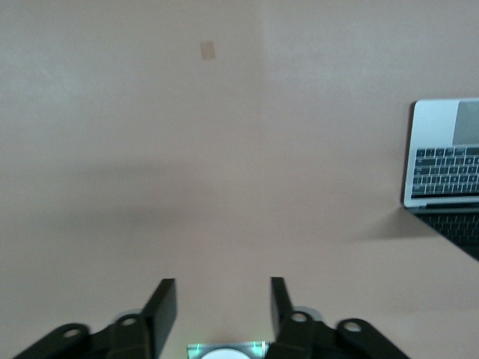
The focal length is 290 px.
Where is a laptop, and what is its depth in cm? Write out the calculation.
Pixel: (441, 173)
Endpoints: (440, 99), (440, 233)
Span in pixels = 233 - 99 = 134 px
Physical span ~ 24.9 cm
Depth = focal length * physical span / span in pixels = 290 * 24.9 / 134 = 53.9 cm
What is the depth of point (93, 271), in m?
0.620
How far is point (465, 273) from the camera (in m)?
0.638
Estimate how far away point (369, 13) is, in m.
0.503
